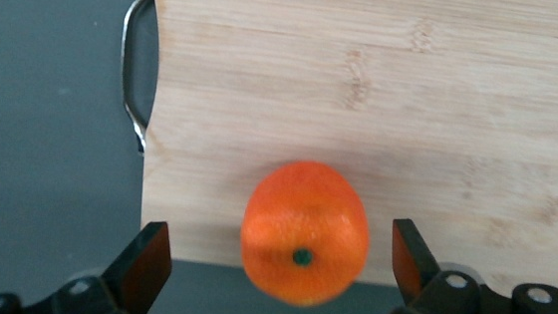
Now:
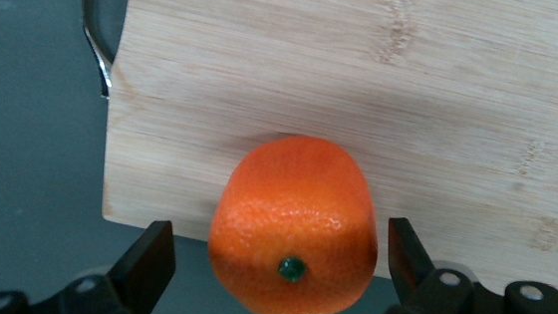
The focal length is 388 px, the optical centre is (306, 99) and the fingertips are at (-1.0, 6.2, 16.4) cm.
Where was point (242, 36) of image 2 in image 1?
[242, 99]
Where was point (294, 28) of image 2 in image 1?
[280, 90]
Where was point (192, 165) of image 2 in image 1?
[210, 202]
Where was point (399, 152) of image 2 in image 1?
[370, 176]
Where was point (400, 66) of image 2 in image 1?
[361, 110]
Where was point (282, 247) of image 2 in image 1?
[296, 241]
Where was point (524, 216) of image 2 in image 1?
[477, 220]
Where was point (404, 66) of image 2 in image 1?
[364, 110]
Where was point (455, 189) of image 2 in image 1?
[419, 202]
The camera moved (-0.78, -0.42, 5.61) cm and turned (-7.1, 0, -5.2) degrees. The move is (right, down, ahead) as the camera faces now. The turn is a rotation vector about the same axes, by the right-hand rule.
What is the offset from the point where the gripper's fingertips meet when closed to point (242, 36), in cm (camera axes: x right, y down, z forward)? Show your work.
In image 1: (242, 99)
Lens distortion: small
With the camera's turn undone = (242, 99) rotated by (7.1, 0, 5.2) degrees = (244, 45)
Parallax in y = 45 − 36 = 9 px, too small to triangulate
Depth ≈ 16.5 cm
Right of the camera = (x − centre x) × depth ÷ focal length = (242 − 306) × 16.5 ÷ 388 = -2.7 cm
Down from the camera = (y − centre y) × depth ÷ focal length = (36 − 99) × 16.5 ÷ 388 = -2.7 cm
Offset = (right, down, depth) − fingertips = (-2.7, -2.7, 16.5) − (-1.0, 6.2, 16.4) = (-1.7, -8.9, 0.1) cm
If I closed now, would that point be between the fingertips? no
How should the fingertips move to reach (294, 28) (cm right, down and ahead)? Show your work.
In image 1: (280, 90)
Lens distortion: small
With the camera's turn undone = (280, 90) rotated by (7.1, 0, 5.2) degrees = (283, 39)
Parallax in x = 283 − 294 = -11 px
Pixels from centre = 283 − 306 = -23 px
Depth = (focal length × move right − pixels from centre × move ahead) ÷ parallax = (388 × (-0.78) − (-23) × 5.61) ÷ (-11) = (-302.64 − (-129.03)) ÷ (-11) = -173.61 ÷ (-11) = 15.8 cm
Right of the camera = (x − centre x) × depth ÷ focal length = (294 − 306) × 15.8 ÷ 388 = -0.5 cm
Down from the camera = (y − centre y) × depth ÷ focal length = (28 − 99) × 15.8 ÷ 388 = -2.9 cm
Offset = (right, down, depth) − fingertips = (-0.5, -2.9, 15.8) − (-1.0, 6.2, 16.4) = (0.5, -9.1, -0.6) cm
If I closed now, would that point be between the fingertips? no
